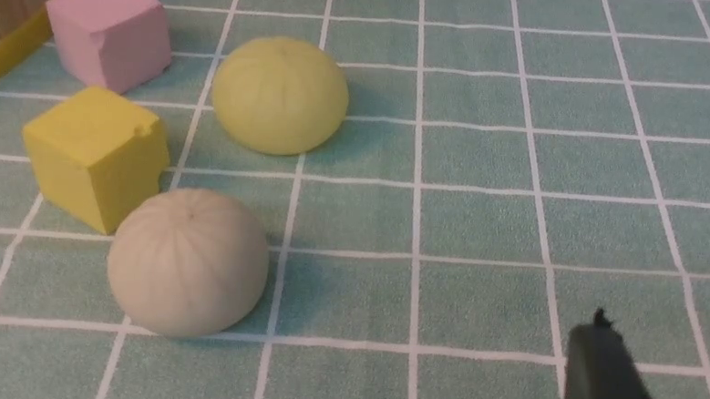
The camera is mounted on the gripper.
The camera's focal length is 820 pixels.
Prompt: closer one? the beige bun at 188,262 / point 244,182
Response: the beige bun at 188,262

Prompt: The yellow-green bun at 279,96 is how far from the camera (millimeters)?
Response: approx. 325 mm

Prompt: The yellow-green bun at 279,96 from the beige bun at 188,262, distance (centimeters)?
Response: approx. 9.3 cm

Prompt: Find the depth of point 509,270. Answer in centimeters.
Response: approx. 30.3 cm

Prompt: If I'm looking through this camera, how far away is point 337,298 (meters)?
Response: approx. 0.294 m

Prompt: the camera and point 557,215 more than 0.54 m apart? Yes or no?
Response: no

